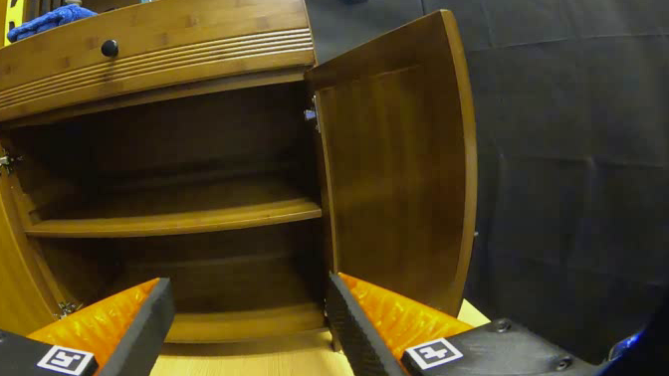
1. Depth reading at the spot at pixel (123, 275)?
~741 mm
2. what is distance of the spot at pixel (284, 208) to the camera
~515 mm
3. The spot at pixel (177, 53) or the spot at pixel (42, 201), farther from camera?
The spot at pixel (42, 201)
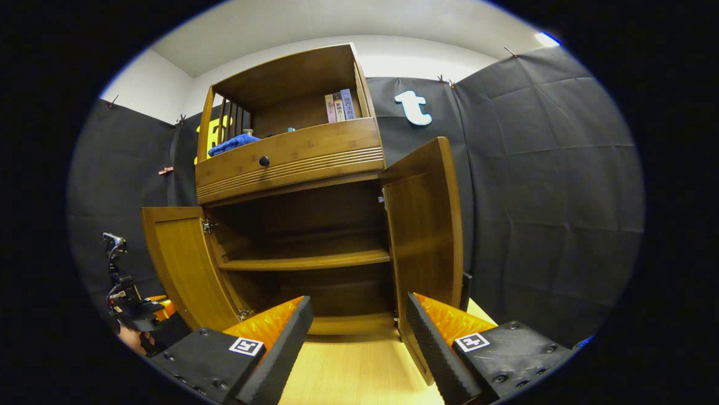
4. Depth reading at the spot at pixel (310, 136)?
~449 mm
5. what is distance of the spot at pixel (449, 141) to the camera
~1039 mm
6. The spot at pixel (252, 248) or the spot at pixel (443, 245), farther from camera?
The spot at pixel (252, 248)
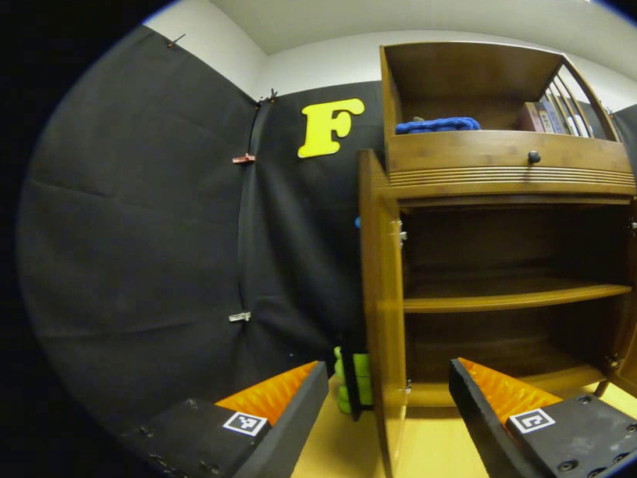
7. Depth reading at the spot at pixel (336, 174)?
~950 mm
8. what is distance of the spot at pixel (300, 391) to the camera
~106 mm
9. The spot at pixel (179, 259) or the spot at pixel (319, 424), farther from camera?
The spot at pixel (179, 259)
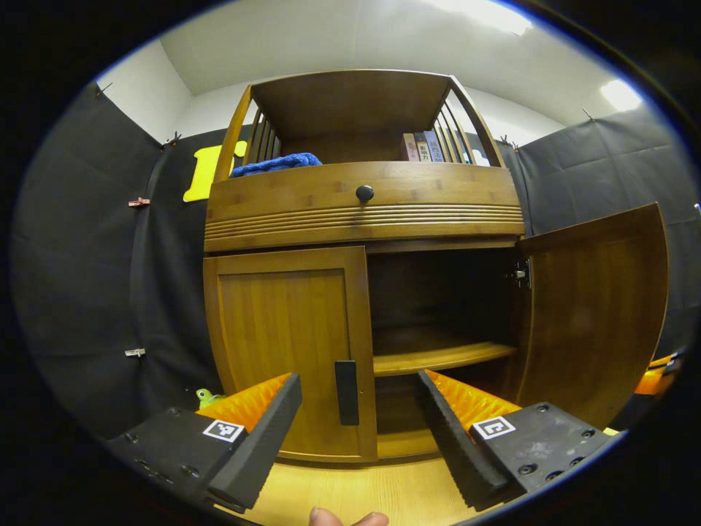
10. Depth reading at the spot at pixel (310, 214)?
~353 mm
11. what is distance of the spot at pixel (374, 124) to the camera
~705 mm
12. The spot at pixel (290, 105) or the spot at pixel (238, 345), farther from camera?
The spot at pixel (290, 105)
